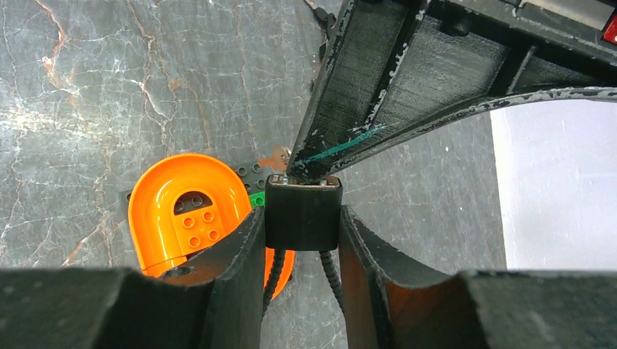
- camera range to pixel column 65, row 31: 0.253 m
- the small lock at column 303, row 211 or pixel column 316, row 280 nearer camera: the small lock at column 303, row 211
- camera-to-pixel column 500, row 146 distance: 0.598 m
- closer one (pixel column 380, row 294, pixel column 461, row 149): pixel column 380, row 294
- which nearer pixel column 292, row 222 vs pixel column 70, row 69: pixel column 292, row 222
